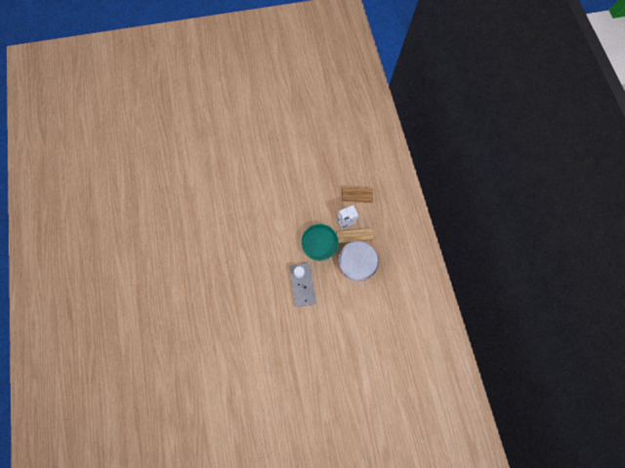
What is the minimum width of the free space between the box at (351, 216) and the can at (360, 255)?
4.1 cm
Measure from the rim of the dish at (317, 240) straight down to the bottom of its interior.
2.1 cm
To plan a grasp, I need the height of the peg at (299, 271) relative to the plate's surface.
2.2 cm
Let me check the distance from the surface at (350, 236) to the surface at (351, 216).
5.9 cm
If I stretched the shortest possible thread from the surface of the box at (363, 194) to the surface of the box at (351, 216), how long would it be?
2.8 cm
